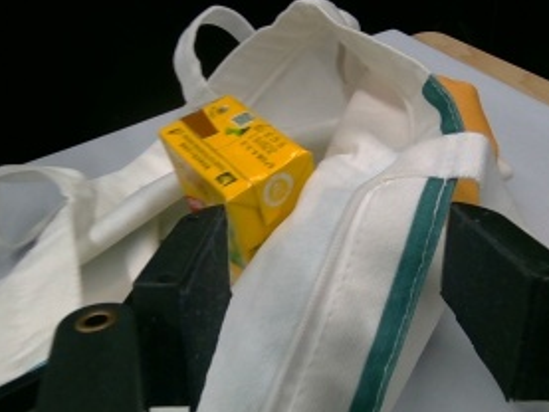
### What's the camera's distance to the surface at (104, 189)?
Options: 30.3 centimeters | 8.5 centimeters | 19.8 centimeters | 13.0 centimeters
30.3 centimeters

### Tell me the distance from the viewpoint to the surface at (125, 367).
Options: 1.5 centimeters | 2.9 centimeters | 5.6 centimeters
5.6 centimeters

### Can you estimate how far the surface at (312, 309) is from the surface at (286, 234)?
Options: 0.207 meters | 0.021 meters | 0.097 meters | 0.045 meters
0.045 meters

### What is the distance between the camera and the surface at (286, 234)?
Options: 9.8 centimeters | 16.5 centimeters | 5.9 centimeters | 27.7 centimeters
16.5 centimeters

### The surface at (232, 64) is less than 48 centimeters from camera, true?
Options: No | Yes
Yes

